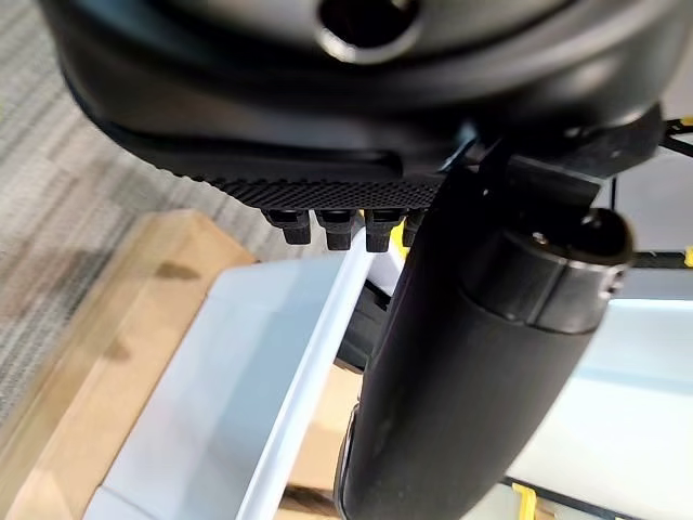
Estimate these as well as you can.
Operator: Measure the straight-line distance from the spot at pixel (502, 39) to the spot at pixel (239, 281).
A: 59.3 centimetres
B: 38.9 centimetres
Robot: A
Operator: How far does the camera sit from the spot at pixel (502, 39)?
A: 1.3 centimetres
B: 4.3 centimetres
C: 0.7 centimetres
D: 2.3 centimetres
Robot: B
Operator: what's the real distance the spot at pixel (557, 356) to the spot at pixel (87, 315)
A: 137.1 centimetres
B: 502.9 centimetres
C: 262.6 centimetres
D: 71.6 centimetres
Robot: D
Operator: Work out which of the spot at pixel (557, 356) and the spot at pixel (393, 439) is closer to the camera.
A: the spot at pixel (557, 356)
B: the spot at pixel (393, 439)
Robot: A
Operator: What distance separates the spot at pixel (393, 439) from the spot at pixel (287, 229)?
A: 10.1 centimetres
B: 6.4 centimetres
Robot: A
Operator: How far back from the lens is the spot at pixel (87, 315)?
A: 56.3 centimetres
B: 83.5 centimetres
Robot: A
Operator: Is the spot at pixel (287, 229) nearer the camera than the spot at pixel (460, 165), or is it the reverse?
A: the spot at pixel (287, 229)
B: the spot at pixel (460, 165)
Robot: B
